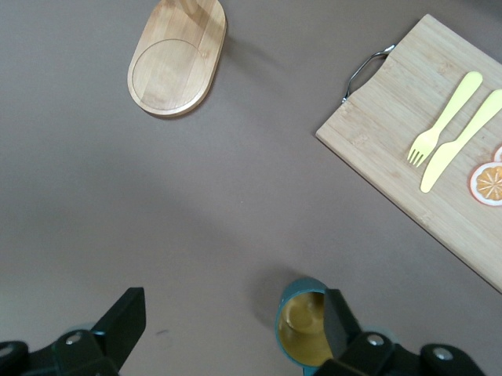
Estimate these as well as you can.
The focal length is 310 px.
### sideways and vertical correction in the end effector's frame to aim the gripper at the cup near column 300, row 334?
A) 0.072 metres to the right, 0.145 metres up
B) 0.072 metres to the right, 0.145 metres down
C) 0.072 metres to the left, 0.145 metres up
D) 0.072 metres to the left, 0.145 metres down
B

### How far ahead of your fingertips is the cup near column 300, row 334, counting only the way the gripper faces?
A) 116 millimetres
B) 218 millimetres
B

